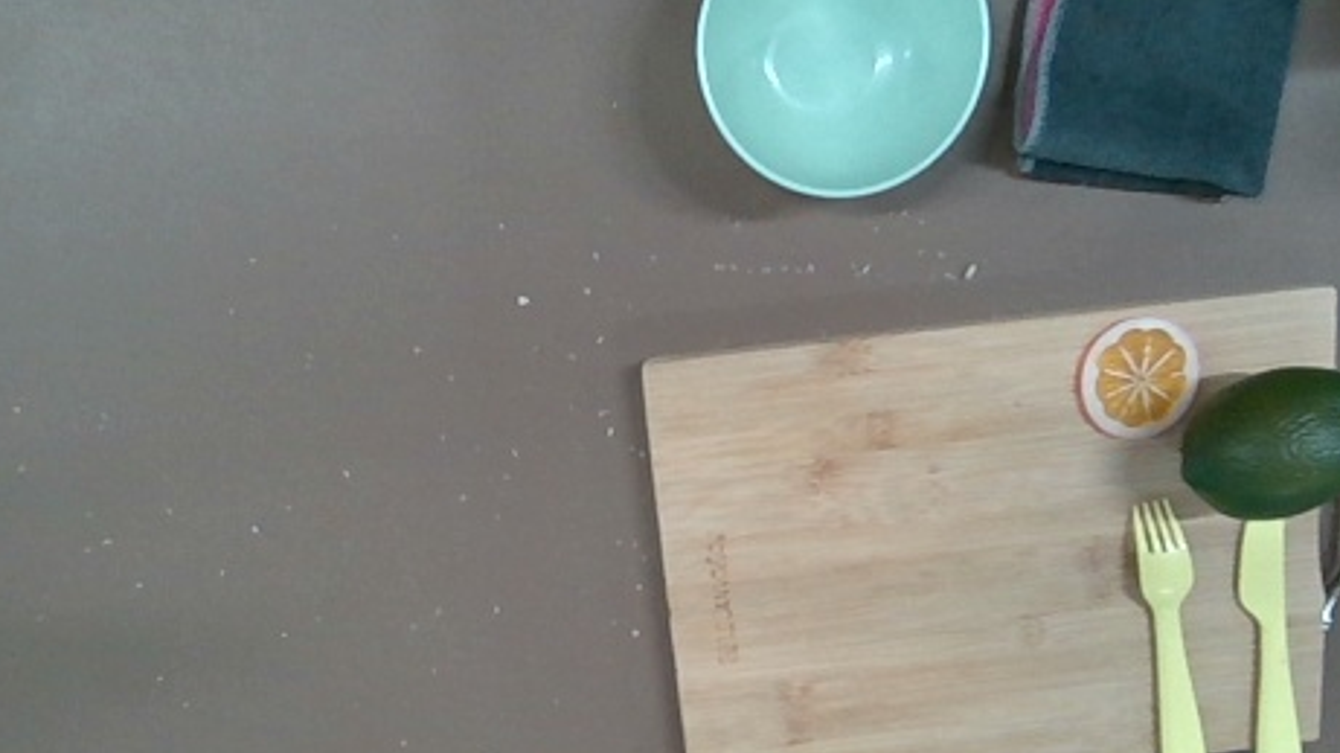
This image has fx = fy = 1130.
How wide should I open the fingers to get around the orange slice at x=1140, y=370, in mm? 56 millimeters
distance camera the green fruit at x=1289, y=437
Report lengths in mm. 480 millimeters
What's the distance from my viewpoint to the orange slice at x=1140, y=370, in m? 0.526 meters
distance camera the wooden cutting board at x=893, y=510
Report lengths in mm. 545 millimeters
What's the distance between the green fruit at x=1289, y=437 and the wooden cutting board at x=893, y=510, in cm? 17.3 centimeters
